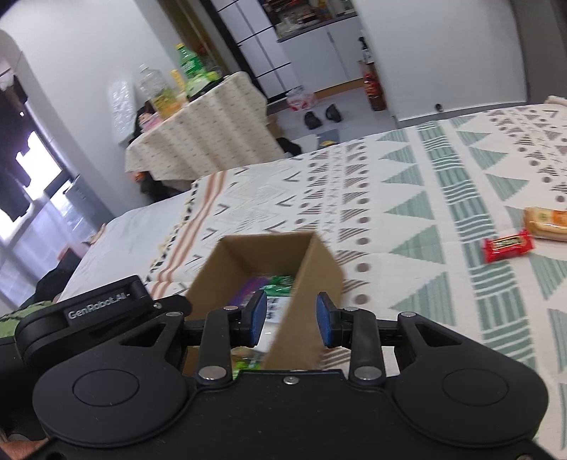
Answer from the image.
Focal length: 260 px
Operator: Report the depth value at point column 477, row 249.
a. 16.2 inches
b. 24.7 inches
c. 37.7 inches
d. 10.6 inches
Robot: d.
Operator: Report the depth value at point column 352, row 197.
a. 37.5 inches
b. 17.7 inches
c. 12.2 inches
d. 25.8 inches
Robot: b.
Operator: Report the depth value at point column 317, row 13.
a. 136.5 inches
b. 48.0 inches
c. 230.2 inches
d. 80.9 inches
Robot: d.
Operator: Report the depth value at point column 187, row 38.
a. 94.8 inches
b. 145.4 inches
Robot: a.
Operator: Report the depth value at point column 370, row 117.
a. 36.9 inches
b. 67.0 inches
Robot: b.
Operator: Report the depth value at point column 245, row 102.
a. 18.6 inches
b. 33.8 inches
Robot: b.
